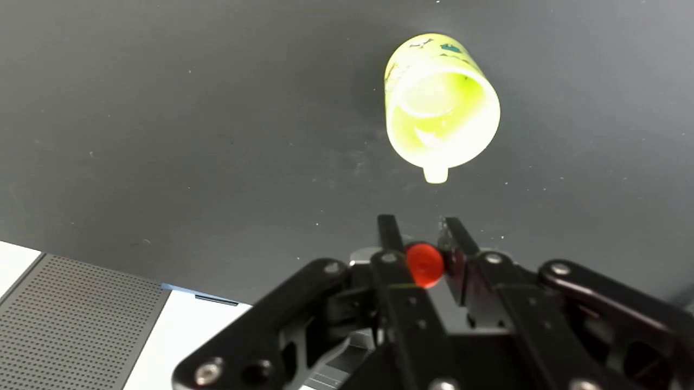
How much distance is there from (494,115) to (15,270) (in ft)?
3.450

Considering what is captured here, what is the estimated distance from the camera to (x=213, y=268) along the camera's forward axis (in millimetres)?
577

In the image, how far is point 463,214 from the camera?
0.498 metres

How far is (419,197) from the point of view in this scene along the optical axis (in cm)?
48.5

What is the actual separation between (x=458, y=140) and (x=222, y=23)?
243 mm

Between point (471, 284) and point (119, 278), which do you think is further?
point (119, 278)

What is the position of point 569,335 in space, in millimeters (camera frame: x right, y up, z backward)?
(47, -30, -86)

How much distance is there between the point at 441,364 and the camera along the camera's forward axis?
0.244 feet

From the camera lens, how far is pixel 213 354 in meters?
0.086

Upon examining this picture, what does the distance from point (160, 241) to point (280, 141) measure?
243mm

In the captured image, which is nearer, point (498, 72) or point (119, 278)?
point (498, 72)

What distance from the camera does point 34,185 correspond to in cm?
49.5

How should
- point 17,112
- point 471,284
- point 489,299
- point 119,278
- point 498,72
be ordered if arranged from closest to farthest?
1. point 489,299
2. point 471,284
3. point 498,72
4. point 17,112
5. point 119,278

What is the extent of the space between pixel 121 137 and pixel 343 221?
0.276 metres

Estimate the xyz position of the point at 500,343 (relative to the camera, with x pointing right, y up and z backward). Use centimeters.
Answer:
(3.5, -3.4, -9.2)

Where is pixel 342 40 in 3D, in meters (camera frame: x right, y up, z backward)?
(-0.006, 0.148, -0.376)

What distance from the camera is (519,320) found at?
9.1 cm

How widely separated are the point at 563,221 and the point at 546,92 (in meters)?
0.183

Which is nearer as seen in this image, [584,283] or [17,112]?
[584,283]

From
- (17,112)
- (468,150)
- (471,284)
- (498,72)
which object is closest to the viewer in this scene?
(471,284)

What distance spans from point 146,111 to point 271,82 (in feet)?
0.473

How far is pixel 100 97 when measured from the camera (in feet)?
1.378

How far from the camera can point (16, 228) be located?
0.542 meters
